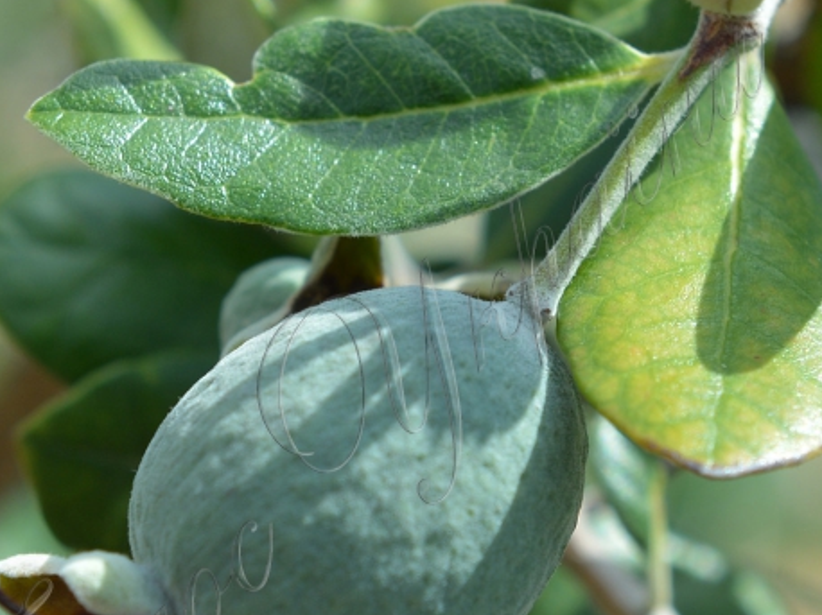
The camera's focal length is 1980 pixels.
<question>What is the real-world size of the green leaf at (358, 119) at its longest (cm)? Answer in JSON.</question>
<answer>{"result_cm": 5.3}</answer>
<question>Quick check: width of the green leaf at (358, 119) (cm)? Answer in JSON.</question>
<answer>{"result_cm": 1.8}</answer>
<question>How far away does the green leaf at (358, 119) sit from the point where this was shot (cm)? Answer in JSON.</question>
<answer>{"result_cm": 16.9}</answer>
